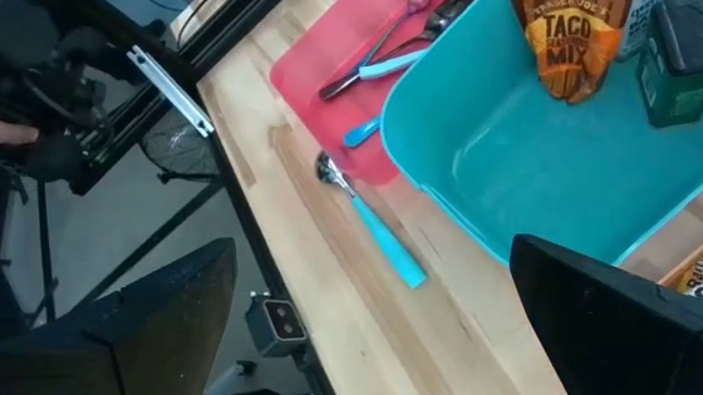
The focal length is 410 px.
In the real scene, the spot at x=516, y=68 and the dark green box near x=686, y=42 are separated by 125 mm, point to point.
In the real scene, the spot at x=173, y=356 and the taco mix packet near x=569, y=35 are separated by 341 mm, point to point.
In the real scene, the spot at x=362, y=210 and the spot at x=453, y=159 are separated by 102 mm, point to point.
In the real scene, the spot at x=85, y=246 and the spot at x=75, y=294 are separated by 252 mm, point to point.
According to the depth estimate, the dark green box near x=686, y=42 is 257 mm from the camera.
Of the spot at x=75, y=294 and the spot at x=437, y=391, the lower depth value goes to the spot at x=437, y=391.
